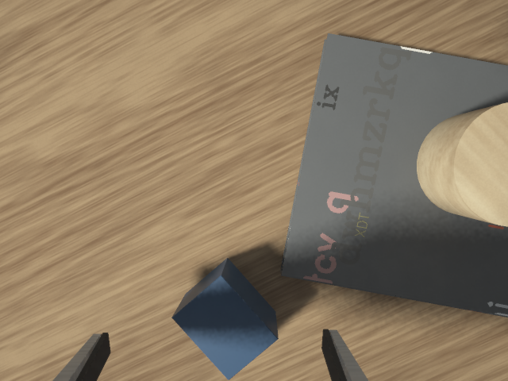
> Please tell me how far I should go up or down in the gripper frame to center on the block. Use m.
up 0.001
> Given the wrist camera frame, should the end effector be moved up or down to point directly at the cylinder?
up
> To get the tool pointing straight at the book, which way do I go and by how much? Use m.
right 0.076, then up 0.054
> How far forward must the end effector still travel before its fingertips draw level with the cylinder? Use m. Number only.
0.009
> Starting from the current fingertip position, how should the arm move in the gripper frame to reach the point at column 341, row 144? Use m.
right 0.059, then up 0.073, then forward 0.045
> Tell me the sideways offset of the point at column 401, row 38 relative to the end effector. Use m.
right 0.090
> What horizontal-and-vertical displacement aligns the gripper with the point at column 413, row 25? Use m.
right 0.096, then up 0.129
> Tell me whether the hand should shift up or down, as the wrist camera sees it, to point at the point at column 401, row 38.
up
